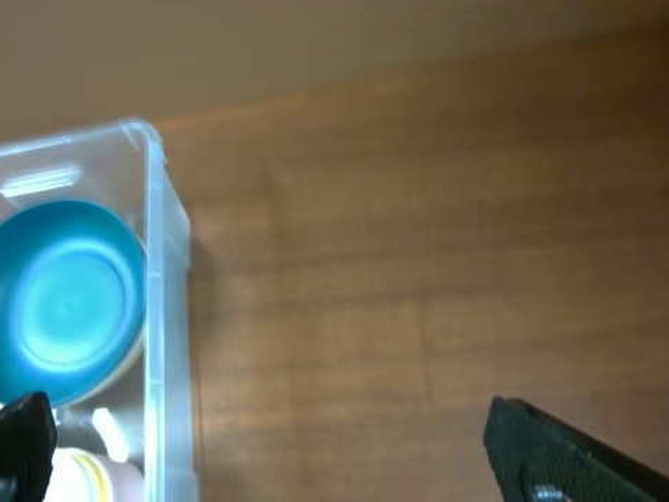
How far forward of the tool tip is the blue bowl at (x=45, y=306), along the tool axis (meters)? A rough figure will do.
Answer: Around 0.33 m.
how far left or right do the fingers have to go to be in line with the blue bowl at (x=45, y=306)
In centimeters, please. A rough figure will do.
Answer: 25 cm to the left.
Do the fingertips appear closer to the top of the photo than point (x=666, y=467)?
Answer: Yes.
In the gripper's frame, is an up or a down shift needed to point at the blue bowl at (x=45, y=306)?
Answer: Down.
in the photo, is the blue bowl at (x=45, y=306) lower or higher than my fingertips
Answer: Higher.
